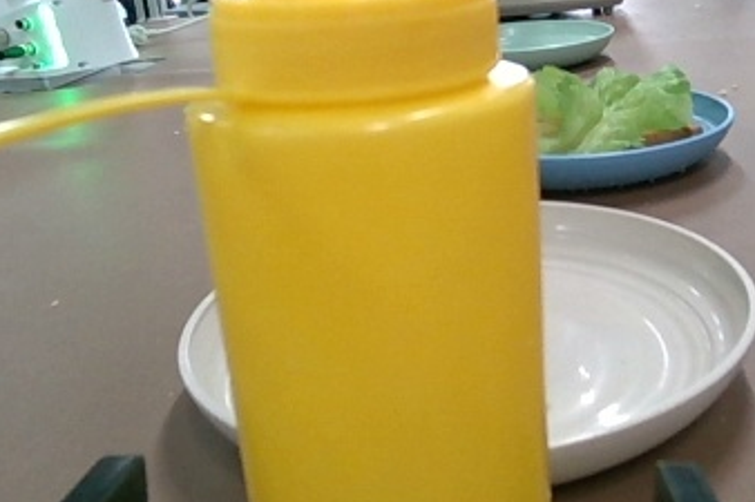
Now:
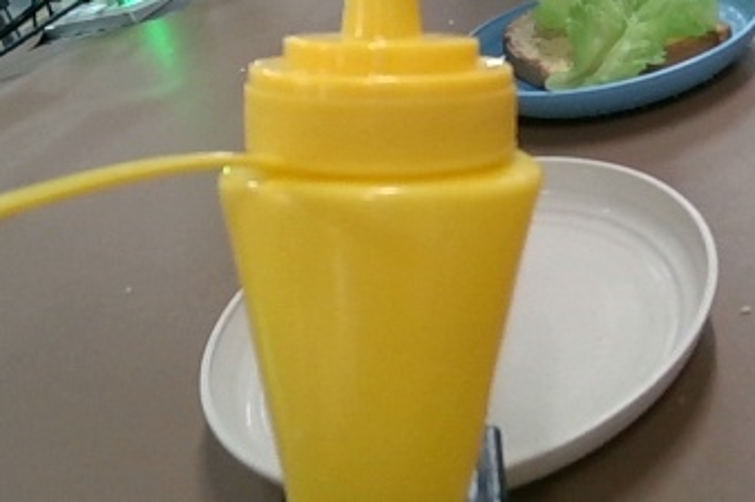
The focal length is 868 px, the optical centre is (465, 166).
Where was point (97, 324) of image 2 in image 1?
[15, 332]
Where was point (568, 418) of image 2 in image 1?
[611, 422]
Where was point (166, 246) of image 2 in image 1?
[98, 269]
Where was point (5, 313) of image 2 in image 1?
out of view
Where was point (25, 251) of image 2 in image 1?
out of view
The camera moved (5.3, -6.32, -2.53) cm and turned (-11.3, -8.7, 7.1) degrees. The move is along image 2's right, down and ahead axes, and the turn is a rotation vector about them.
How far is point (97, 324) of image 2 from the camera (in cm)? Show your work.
Match in image 1: (15, 332)
Lens distortion: small
Without the rotation = (15, 332) rotated by (11.3, 8.7, -7.1) degrees = (190, 196)
Shift in y = 196 - 324 = -128 px
Pixels from centre = 196 - 166 = 30 px
Depth = (focal length × move down - pixels from centre × move ahead) / shift = (868 × (-6.32) - 30 × (-2.53)) / (-128) = (-5485.76 - (-75.9)) / (-128) = -5409.86 / (-128) = 42.3 cm
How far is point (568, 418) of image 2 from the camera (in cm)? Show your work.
Match in image 1: (611, 422)
Lens distortion: small
Without the rotation = (611, 422) rotated by (11.3, 8.7, -7.1) degrees = (764, 222)
Shift in x = 764 - 568 = 196 px
Pixels from centre = 764 - 465 = 299 px
Depth = (focal length × move right - pixels from centre × move ahead) / shift = (868 × 5.3 - 299 × (-2.53)) / 196 = (4600.4 - (-756.47)) / 196 = 5356.87 / 196 = 27.3 cm
